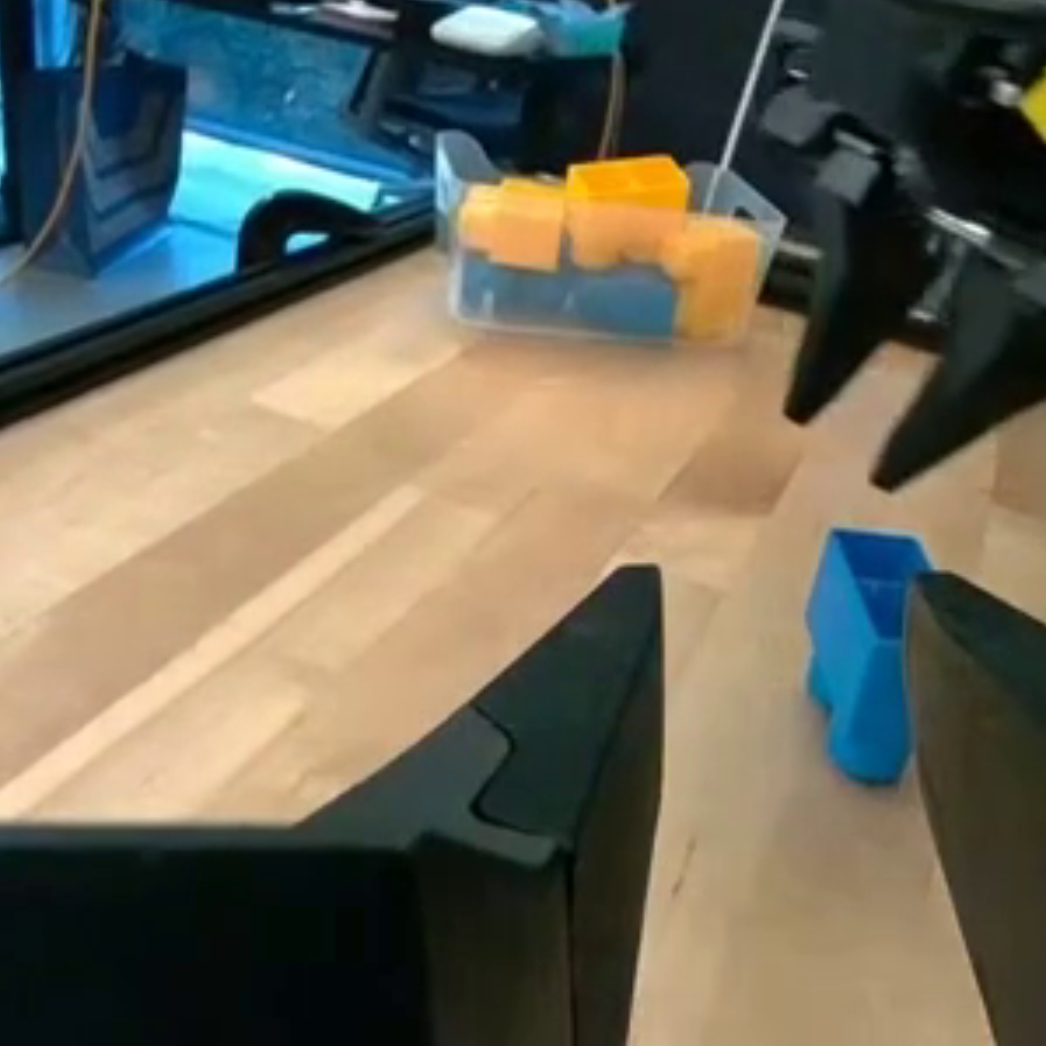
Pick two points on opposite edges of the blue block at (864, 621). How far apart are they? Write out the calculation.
Real size ≈ 7.9 cm
Opposite edges: (847, 773), (875, 533)
Apparent size = √((875 − 847)² + (773 − 533)²) = 242 px
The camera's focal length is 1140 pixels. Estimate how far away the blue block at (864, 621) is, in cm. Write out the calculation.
Depth = focal length × real size ÷ apparent size = 1140 × 7.9 ÷ 242 = 37.2 cm
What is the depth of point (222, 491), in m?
0.443
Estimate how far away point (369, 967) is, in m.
0.036
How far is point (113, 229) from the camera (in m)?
2.842
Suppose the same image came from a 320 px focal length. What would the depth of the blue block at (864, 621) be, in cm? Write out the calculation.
Depth = focal length × real size ÷ apparent size = 320 × 7.9 ÷ 242 = 10.4 cm
